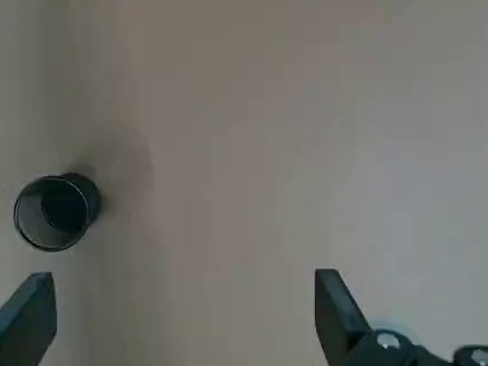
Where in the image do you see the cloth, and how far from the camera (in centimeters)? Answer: No cloth in view, so I can't say.
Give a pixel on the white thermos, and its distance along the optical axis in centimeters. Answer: I can't spot any white thermos.
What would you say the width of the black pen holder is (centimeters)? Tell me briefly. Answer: Just about 10.8 cm.
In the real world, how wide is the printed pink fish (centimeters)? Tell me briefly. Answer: I can't tell, because I don't see any printed pink fish.
